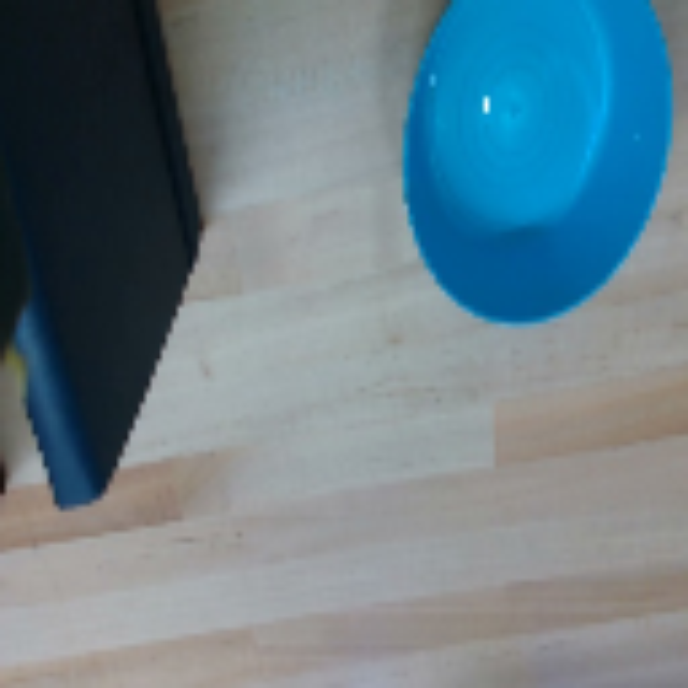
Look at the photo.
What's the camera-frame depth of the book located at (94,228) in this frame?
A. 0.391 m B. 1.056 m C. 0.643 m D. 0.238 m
D.
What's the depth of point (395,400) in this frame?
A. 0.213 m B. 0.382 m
B.
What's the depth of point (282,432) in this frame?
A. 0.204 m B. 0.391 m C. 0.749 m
B.
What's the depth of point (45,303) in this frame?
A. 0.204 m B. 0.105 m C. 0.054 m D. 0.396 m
A.
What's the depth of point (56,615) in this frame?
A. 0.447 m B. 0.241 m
A.
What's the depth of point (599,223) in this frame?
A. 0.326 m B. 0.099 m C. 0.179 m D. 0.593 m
A.
